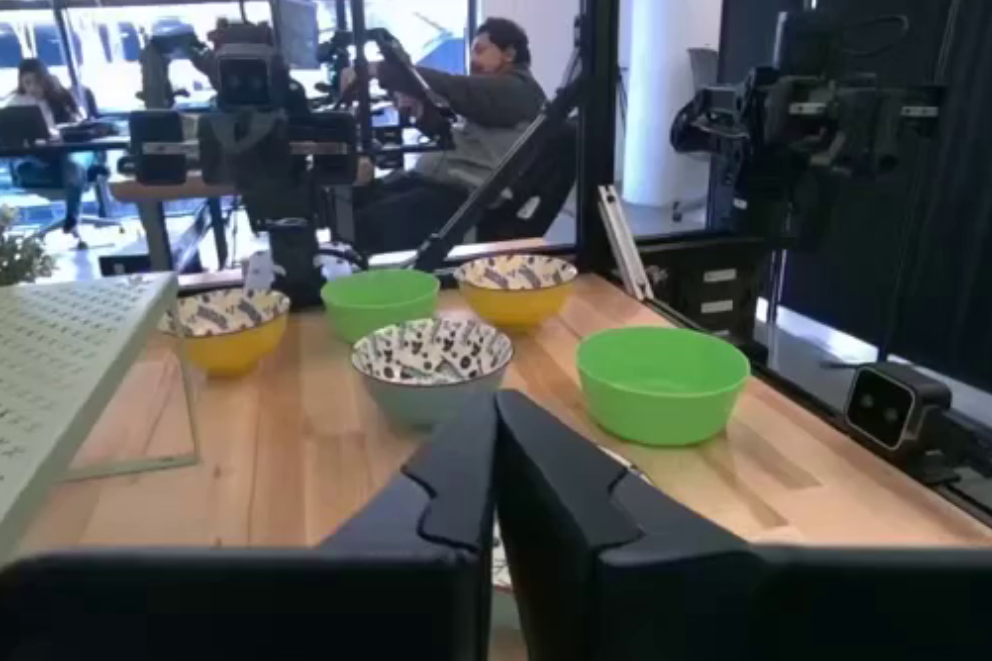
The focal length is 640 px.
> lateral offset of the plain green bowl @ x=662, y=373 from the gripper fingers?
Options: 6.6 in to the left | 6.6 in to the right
6.6 in to the right
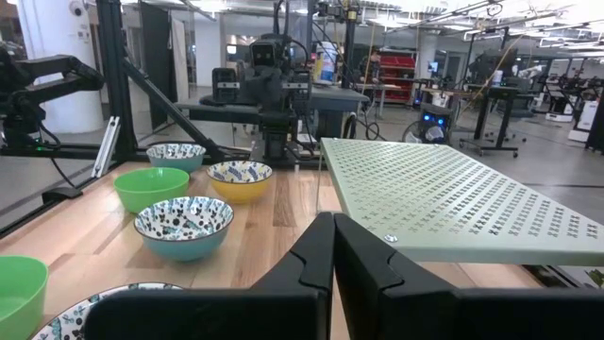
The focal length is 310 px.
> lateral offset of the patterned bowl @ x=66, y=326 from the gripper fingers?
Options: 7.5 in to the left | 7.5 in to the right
7.5 in to the left
